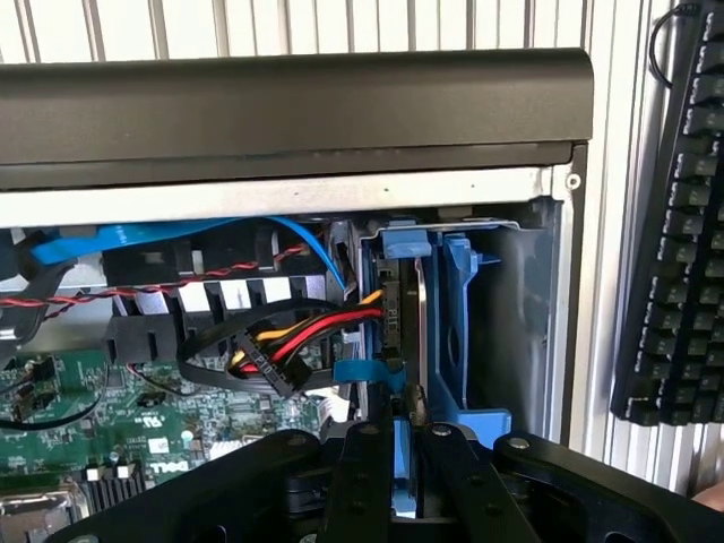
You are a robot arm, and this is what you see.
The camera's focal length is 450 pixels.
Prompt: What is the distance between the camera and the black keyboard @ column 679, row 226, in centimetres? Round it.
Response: About 29 centimetres.

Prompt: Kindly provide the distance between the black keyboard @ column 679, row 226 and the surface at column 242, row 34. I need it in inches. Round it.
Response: Just about 12 inches.

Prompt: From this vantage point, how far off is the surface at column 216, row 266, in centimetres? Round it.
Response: 21 centimetres from the camera.

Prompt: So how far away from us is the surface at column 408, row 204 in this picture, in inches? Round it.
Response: The depth is 6 inches.

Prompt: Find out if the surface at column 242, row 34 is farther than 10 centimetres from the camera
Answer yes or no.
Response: yes

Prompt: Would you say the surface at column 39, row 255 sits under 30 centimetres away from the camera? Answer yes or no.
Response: yes

